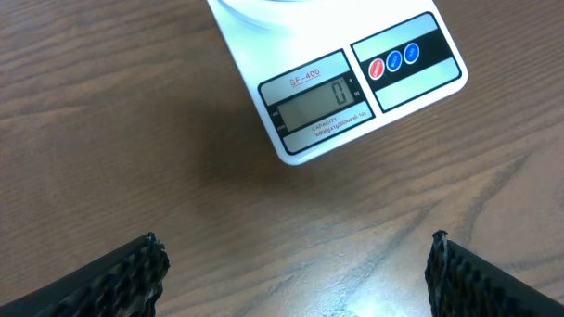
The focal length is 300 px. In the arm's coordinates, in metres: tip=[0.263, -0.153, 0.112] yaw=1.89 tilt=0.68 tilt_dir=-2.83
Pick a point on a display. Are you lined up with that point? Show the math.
Display: pixel (328, 98)
Going straight down, the gripper lands at: (297, 236)
Offset right in the picture ≈ 0.022 m
Offset up in the picture ≈ 0.095 m
Picture right, in the arm's axes = (cos(yaw), sin(yaw)) = (cos(1.89), sin(1.89)) = (-0.314, 0.949)
Picture up, in the arm's axes = (-sin(yaw), cos(yaw)) = (-0.949, -0.314)
Move = offset right × picture right + offset up × picture up = 0.022 × (-0.314, 0.949) + 0.095 × (-0.949, -0.314) = (-0.097, -0.009) m
Target = tip + move = (0.263, -0.153) + (-0.097, -0.009) = (0.166, -0.162) m
Distance to move = √((-0.097)² + (-0.009)²) = 0.097 m
Lined up (within 0.02 m)? 0.097 ≥ 0.02, so no
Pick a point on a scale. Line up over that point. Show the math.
Scale: pixel (345, 53)
Going straight down, the gripper lands at: (297, 236)
Offset right in the picture ≈ 0.034 m
Offset up in the picture ≈ 0.128 m
Picture right, in the arm's axes = (cos(yaw), sin(yaw)) = (cos(1.89), sin(1.89)) = (-0.314, 0.949)
Picture up, in the arm's axes = (-sin(yaw), cos(yaw)) = (-0.949, -0.314)
Move = offset right × picture right + offset up × picture up = 0.034 × (-0.314, 0.949) + 0.128 × (-0.949, -0.314) = (-0.132, -0.008) m
Target = tip + move = (0.263, -0.153) + (-0.132, -0.008) = (0.131, -0.161) m
Distance to move = √((-0.132)² + (-0.008)²) = 0.132 m
Already lined up (within 0.02 m)? 0.132 ≥ 0.02, so no
